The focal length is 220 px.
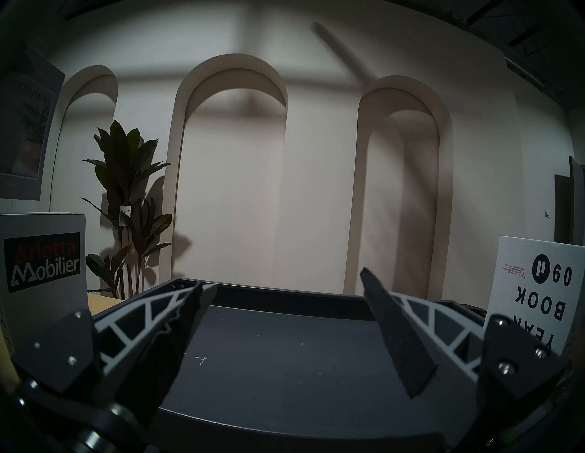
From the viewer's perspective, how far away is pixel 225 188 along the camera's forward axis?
1.662m

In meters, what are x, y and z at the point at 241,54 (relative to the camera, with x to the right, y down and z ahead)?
(-0.345, -1.242, 1.442)

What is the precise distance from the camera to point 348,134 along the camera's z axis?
1.493 m

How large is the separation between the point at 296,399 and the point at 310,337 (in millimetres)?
155

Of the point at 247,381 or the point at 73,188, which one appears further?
the point at 73,188

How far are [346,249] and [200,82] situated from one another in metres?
1.702

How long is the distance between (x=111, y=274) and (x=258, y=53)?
1783mm

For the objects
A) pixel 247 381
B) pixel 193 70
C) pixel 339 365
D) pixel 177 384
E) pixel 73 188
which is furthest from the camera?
pixel 73 188

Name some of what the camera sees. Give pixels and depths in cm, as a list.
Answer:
- tall potted plant [126,176]: 124.1 cm

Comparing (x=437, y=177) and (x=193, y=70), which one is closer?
(x=193, y=70)

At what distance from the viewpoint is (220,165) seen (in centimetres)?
165.4

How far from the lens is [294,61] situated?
4.789ft

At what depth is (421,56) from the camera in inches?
58.98

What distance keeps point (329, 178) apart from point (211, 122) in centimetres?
100.6

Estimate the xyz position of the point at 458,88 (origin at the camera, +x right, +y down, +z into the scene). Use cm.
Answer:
(137.8, -113.9, 151.8)

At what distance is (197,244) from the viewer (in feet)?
5.484

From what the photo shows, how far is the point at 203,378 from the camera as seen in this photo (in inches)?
10.54

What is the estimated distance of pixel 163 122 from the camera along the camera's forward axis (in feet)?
4.690
